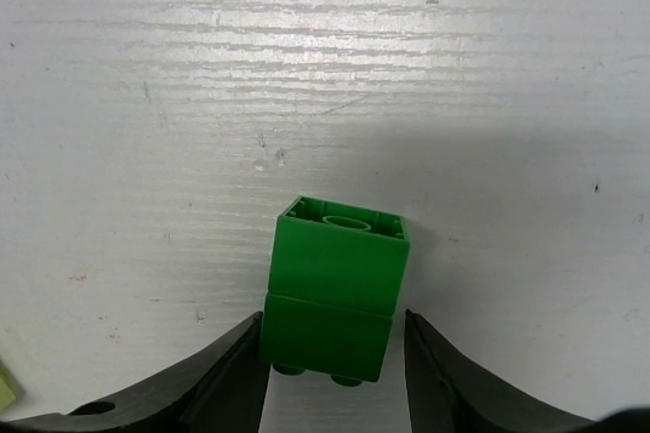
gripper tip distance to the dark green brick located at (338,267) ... 4.0 centimeters
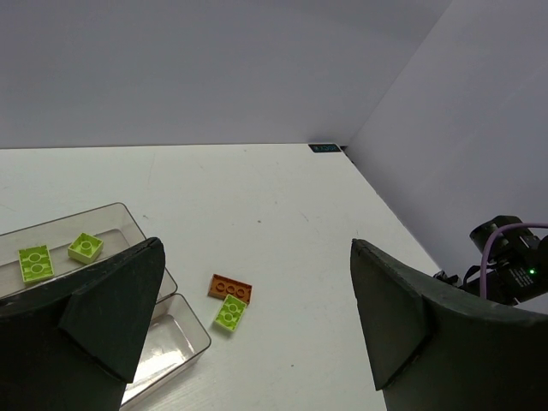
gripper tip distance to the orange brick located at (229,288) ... 38.2 centimeters
